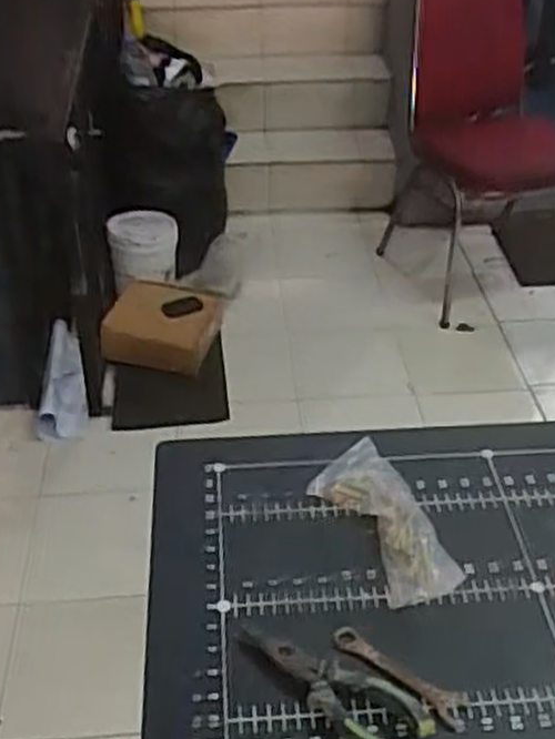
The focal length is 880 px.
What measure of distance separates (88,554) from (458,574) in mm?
1484

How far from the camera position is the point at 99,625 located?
1.776 m

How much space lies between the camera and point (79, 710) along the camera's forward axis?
163.6cm

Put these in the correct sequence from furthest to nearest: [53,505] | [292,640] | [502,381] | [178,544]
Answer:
[502,381], [53,505], [178,544], [292,640]

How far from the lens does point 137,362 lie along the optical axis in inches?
107.92

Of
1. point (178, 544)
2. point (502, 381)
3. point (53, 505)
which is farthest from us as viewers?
point (502, 381)

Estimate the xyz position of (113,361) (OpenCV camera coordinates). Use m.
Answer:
(-0.502, -0.022, 2.716)

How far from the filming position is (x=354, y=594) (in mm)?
694

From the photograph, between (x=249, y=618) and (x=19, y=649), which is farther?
(x=19, y=649)

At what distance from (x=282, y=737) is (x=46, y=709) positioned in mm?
1210

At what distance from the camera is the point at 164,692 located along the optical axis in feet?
2.034

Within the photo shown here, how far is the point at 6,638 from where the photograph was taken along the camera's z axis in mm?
1772

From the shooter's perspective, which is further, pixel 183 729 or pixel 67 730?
pixel 67 730

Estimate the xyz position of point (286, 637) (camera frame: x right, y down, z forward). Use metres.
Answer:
(0.007, 0.205, 0.658)

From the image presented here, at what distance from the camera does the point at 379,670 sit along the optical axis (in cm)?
63.0

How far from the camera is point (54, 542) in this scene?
2090mm

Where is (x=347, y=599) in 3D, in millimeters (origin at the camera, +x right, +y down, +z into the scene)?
(56, 184, 690)

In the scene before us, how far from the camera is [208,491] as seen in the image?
790mm

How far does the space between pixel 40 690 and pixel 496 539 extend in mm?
1238

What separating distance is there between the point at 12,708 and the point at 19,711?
0.015 metres

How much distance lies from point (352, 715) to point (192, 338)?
84.06 inches

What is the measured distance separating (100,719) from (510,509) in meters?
1.125

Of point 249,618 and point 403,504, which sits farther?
point 403,504
